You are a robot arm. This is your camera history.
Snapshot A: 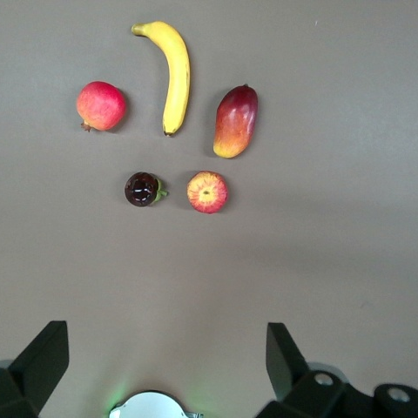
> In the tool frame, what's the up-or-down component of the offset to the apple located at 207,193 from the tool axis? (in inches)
2.4 up
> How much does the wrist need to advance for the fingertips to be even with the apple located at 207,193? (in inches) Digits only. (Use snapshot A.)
16.3
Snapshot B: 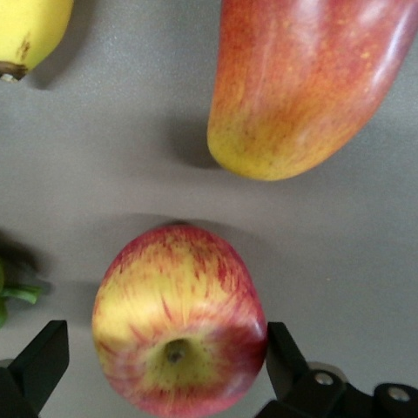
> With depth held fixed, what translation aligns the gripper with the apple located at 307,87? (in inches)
1.9 right, 4.2 up
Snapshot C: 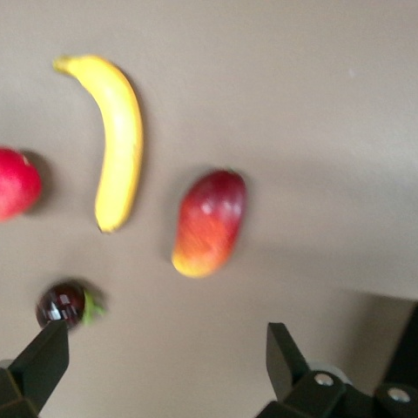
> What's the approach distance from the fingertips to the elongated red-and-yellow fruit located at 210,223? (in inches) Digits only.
6.8
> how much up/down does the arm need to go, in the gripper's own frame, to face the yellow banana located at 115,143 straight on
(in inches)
4.6 up
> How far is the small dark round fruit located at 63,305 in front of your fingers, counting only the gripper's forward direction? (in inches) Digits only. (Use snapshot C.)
8.1
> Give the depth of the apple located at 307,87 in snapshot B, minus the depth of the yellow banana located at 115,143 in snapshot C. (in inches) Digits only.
-9.3
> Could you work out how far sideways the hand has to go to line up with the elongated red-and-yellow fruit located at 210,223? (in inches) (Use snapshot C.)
1.2 right
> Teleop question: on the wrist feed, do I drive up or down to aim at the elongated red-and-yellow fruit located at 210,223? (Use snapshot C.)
up
